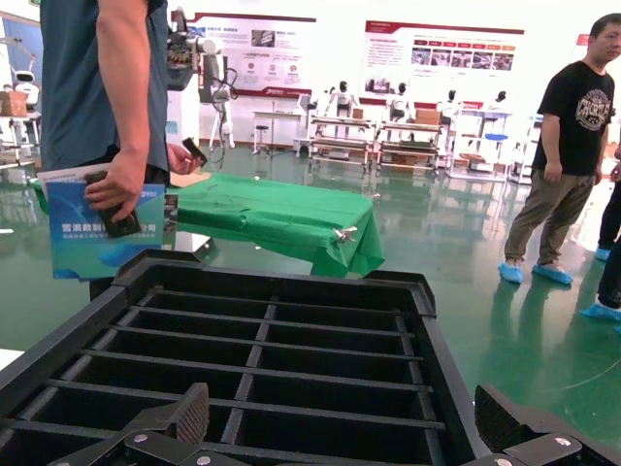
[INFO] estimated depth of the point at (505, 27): 532 centimeters.
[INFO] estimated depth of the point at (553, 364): 170 centimeters.
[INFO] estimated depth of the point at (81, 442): 25 centimeters.
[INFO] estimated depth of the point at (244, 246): 285 centimeters.
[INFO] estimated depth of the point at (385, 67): 575 centimeters.
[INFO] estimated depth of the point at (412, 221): 356 centimeters.
